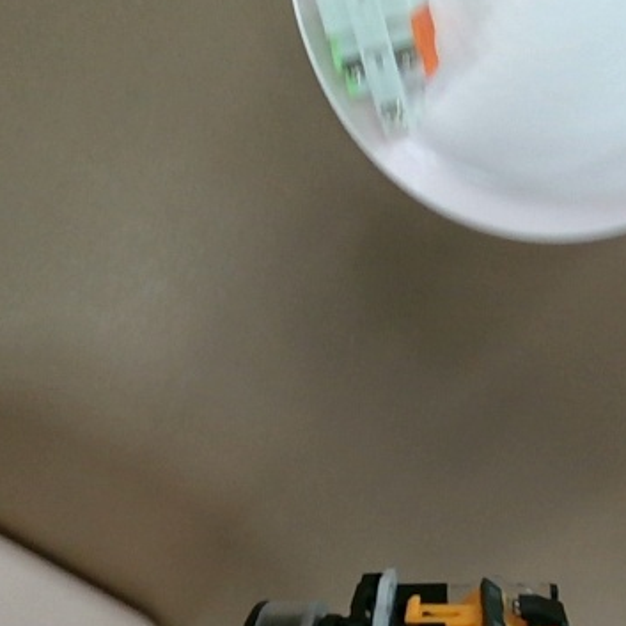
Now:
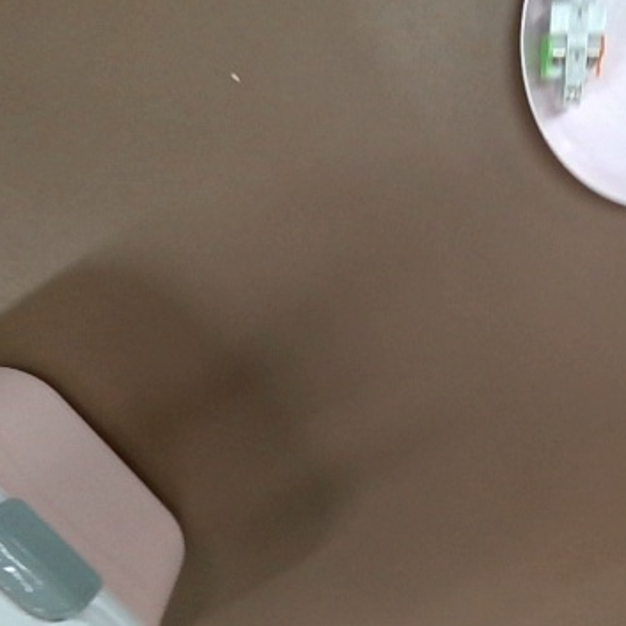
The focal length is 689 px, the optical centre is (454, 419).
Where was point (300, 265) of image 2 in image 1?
[162, 371]
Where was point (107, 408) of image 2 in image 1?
[41, 532]
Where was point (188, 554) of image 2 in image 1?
out of view
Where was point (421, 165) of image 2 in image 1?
[253, 231]
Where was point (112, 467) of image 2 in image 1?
[58, 595]
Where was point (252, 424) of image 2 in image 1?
[186, 530]
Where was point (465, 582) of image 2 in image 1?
out of view
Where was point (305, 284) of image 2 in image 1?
[178, 390]
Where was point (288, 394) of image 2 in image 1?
[209, 499]
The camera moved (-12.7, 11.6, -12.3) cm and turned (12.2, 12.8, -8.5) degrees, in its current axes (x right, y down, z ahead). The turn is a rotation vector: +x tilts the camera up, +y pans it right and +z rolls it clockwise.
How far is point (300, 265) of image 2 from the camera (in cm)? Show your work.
Match in image 1: (162, 371)
Lens distortion: small
With the camera's turn undone = (162, 371) rotated by (-12.2, -12.8, 8.5) degrees = (-42, 461)
Shift in x = -42 - 300 = -342 px
Pixels from centre = -42 - 454 = -496 px
Depth = (focal length * move right - pixels from centre * move ahead) / shift = (689 * (-12.7) - (-496) * (-12.3)) / (-342) = (-8750.3 - 6100.8) / (-342) = -14851.1 / (-342) = 43.4 cm
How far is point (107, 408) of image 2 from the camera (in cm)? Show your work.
Match in image 1: (41, 532)
Lens distortion: small
With the camera's turn undone = (41, 532) rotated by (-12.2, -12.8, 8.5) degrees = (-269, 636)
Shift in x = -269 - 107 = -376 px
Pixels from centre = -269 - 454 = -723 px
Depth = (focal length * move right - pixels from centre * move ahead) / shift = (689 * (-12.7) - (-723) * (-12.3)) / (-376) = (-8750.3 - 8892.9) / (-376) = -17643.2 / (-376) = 46.9 cm
